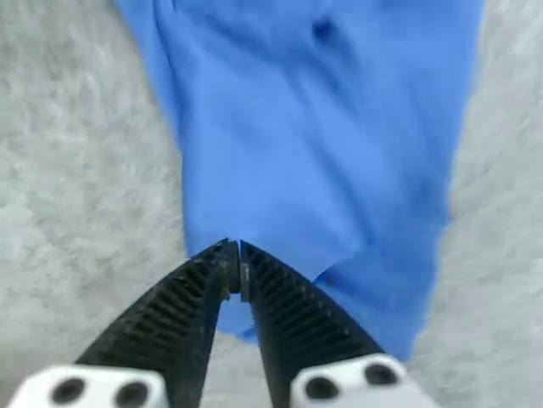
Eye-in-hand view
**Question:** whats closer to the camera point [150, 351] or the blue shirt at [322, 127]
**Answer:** point [150, 351]

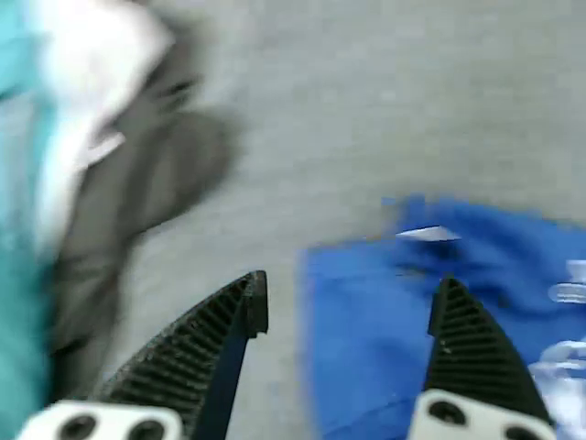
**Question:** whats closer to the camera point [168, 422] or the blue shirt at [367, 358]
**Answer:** point [168, 422]

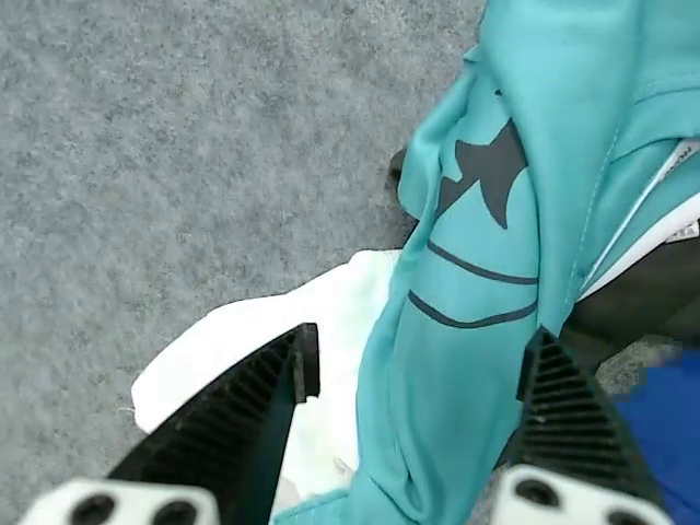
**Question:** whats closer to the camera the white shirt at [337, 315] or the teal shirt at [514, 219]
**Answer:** teal shirt

